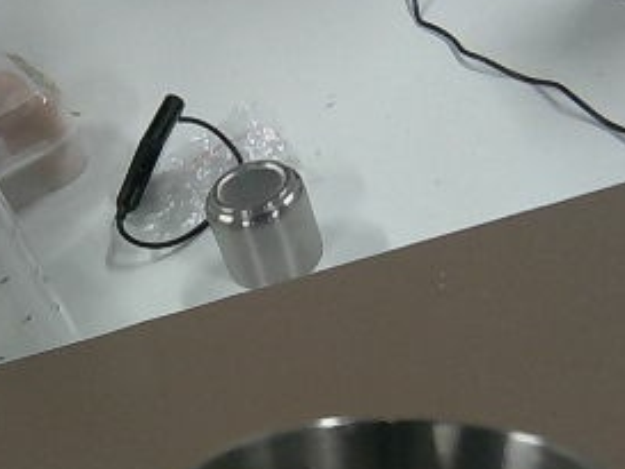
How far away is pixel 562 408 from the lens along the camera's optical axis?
0.35 m

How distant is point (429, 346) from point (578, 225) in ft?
0.27

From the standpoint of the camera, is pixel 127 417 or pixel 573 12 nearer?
pixel 127 417

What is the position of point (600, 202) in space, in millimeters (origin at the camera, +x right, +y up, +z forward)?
(114, 13, 426)

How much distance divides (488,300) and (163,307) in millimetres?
258

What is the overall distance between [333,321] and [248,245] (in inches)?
6.90

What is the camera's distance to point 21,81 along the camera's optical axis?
2.384 ft

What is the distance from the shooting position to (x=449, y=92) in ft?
2.33

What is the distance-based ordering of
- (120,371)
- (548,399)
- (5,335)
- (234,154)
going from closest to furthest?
(548,399) < (120,371) < (5,335) < (234,154)

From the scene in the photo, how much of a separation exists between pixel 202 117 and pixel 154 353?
36.4 cm

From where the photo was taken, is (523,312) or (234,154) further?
(234,154)

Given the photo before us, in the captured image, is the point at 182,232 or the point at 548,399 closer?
the point at 548,399

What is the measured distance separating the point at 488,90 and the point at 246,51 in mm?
208

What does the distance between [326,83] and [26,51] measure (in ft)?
1.00

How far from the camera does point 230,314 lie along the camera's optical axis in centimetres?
42.7

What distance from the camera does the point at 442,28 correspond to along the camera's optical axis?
2.538 feet

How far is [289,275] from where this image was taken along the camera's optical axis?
1.940 ft

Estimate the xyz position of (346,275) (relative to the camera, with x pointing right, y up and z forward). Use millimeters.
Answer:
(14, -17, 429)

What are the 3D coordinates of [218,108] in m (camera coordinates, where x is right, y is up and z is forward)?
(-0.067, 0.090, 0.766)

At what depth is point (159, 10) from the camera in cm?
91.1

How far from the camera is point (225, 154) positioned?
0.70 metres

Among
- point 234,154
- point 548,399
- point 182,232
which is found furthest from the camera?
point 234,154

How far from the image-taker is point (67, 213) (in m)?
0.70
